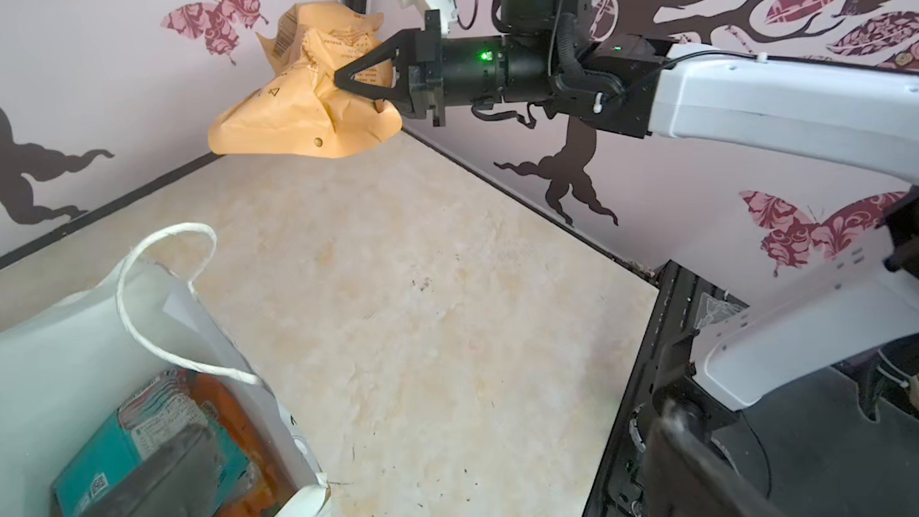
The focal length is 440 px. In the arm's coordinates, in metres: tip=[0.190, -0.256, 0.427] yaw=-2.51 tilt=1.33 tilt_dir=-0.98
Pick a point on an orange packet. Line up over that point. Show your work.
Orange packet: pixel (244, 431)
Spot straight below the gripper: below the image
Error right in the image ≈ -0.102 m
Error up in the image ≈ 0.121 m
Image right, in the arm's axes = (cos(yaw), sin(yaw)) = (cos(-2.51), sin(-2.51)) = (-0.807, -0.590)
Image up, in the arm's axes = (-sin(yaw), cos(yaw)) = (0.590, -0.807)
Move = error right · image right + error up · image up = -0.102 · (-0.807, -0.590) + 0.121 · (0.590, -0.807) = (0.154, -0.037) m
Target = tip + move = (0.190, -0.256) + (0.154, -0.037) = (0.344, -0.293) m
Length of the move = √(0.154² + (-0.037)²) = 0.158 m
Already lined up (within 0.02 m)? 0.158 ≥ 0.02, so no
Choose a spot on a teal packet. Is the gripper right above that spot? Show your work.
Teal packet: pixel (114, 451)
Spot straight below the gripper: below the image
Error right in the image ≈ -0.194 m
Error up in the image ≈ 0.102 m
Image right, in the arm's axes = (cos(yaw), sin(yaw)) = (cos(-2.51), sin(-2.51)) = (-0.807, -0.590)
Image up, in the arm's axes = (-sin(yaw), cos(yaw)) = (0.590, -0.807)
Move = error right · image right + error up · image up = -0.194 · (-0.807, -0.590) + 0.102 · (0.590, -0.807) = (0.217, 0.032) m
Target = tip + move = (0.190, -0.256) + (0.217, 0.032) = (0.407, -0.224) m
Length of the move = √(0.217² + 0.032²) = 0.219 m
Lined up (within 0.02 m)? 0.219 ≥ 0.02, so no
